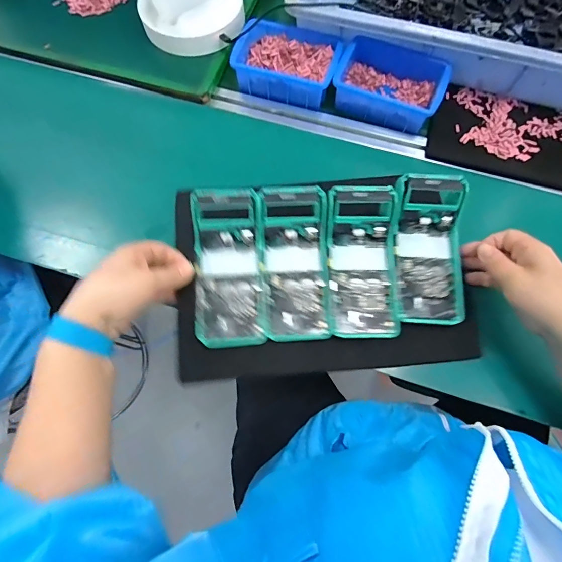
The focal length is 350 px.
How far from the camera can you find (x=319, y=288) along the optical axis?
16.35 inches

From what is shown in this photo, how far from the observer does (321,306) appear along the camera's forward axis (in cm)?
40.9

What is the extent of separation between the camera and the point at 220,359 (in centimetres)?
39.4

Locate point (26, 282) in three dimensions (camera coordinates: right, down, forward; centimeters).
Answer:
(-40.2, 0.3, 55.7)

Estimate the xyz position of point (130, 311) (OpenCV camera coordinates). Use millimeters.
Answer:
(-140, 29, 328)

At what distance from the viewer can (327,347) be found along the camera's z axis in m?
0.403

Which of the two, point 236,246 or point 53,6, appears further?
point 53,6

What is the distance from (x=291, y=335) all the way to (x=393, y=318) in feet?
0.387

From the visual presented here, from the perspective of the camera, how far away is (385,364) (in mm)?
402

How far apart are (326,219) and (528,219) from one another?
0.349 m

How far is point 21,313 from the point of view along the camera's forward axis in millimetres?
549

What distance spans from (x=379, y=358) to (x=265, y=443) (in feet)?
1.035

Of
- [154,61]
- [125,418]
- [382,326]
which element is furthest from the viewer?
[125,418]

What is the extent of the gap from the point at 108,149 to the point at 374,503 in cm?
56.3

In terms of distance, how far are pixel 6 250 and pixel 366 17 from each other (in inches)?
22.28

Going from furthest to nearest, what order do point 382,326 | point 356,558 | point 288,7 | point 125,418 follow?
1. point 125,418
2. point 288,7
3. point 382,326
4. point 356,558

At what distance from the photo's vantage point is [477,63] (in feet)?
1.582

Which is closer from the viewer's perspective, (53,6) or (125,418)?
(53,6)

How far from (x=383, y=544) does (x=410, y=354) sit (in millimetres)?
229

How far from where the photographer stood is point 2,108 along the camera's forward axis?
1.673 ft

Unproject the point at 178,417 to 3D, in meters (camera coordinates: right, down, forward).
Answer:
(-0.319, 0.424, 1.094)

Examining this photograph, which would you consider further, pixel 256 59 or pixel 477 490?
pixel 256 59

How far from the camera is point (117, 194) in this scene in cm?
53.8
